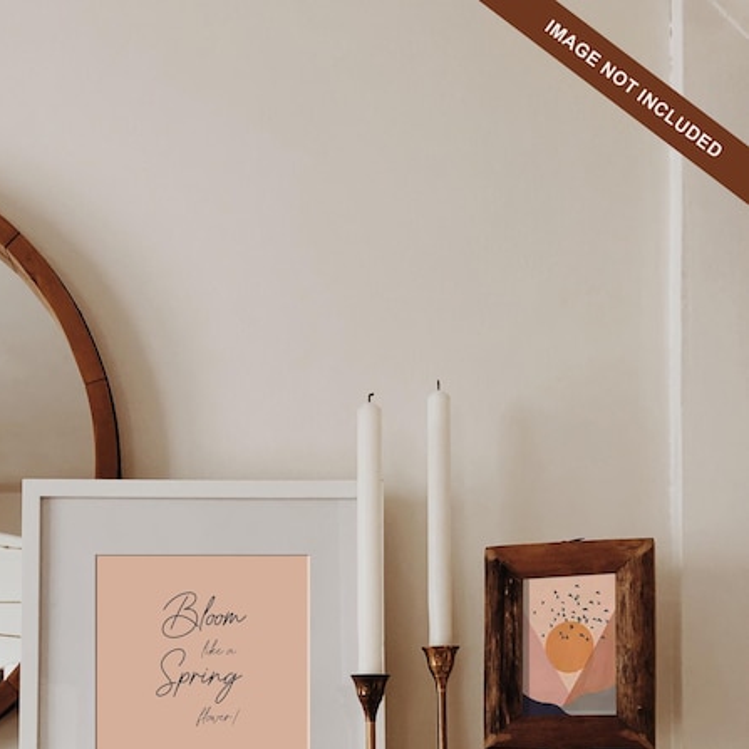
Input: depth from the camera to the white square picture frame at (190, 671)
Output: Its depth is about 187.9 cm.
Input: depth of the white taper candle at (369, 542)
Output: Its depth is about 183.1 cm.
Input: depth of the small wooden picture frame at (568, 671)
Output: Its depth is about 182.8 cm.
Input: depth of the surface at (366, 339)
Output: Its depth is about 198.4 cm.
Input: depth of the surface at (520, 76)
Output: Its depth is about 200.4 cm.
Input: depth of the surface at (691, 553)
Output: Its depth is about 195.2 cm.
